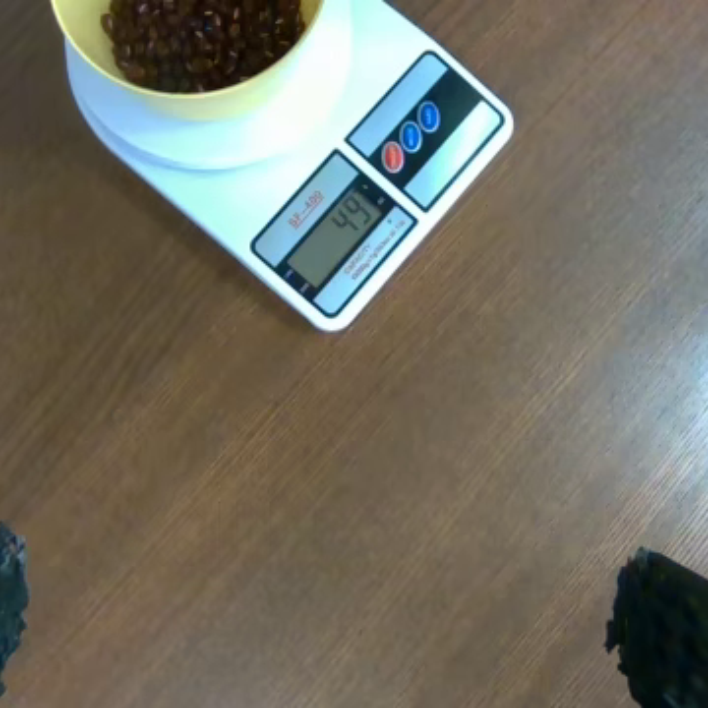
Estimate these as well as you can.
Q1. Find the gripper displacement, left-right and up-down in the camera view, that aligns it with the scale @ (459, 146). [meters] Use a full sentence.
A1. Pointing the fingers straight at the scale @ (459, 146) calls for a shift of 0.066 meters right and 0.024 meters up.

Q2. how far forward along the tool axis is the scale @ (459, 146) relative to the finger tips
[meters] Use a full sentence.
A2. The along-axis distance from the fingertips to the scale @ (459, 146) works out to 0.271 meters.

